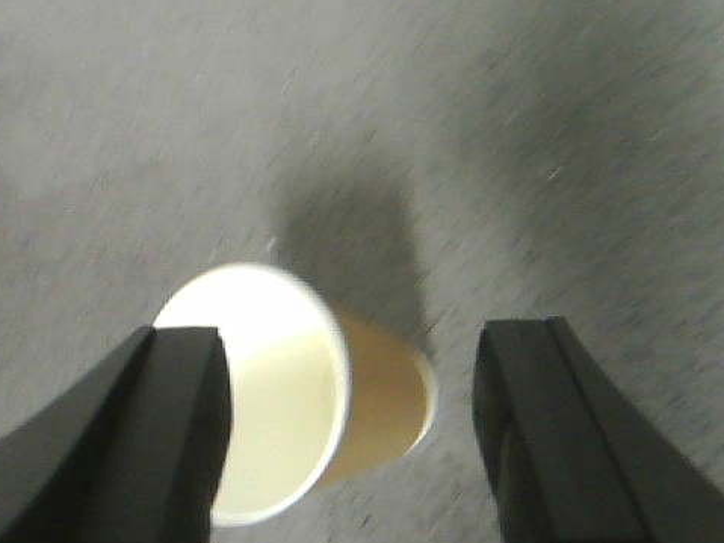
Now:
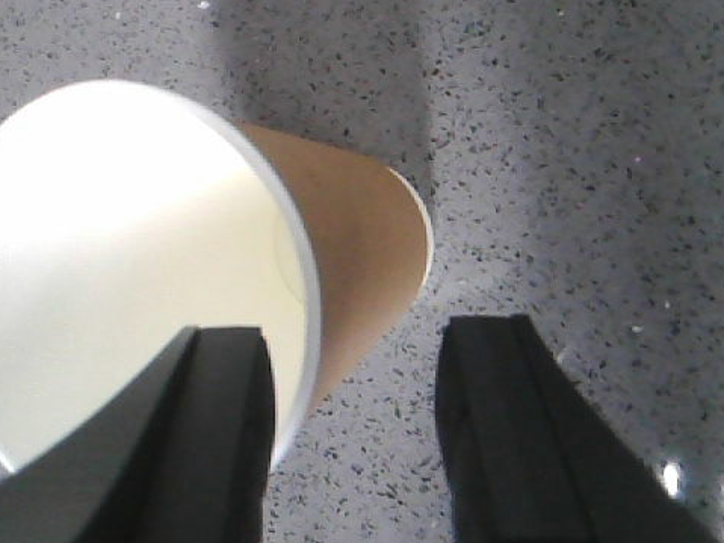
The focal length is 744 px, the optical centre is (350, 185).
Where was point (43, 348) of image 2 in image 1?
hidden
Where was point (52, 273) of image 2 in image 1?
hidden
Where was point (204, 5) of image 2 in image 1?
[272, 243]
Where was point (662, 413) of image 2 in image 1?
hidden
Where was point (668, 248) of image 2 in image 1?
hidden
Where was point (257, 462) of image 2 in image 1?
on the gripper
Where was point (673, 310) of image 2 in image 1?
hidden
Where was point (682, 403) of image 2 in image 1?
hidden
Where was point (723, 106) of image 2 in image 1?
[607, 282]
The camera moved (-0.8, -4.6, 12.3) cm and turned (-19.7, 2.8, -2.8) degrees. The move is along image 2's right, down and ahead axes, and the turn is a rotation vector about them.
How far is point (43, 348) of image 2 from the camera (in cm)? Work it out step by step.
In image 1: hidden, so can't triangulate
Estimated depth ≈ 17.3 cm
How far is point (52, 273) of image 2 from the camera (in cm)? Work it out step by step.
In image 1: hidden, so can't triangulate
Estimated depth ≈ 17.9 cm
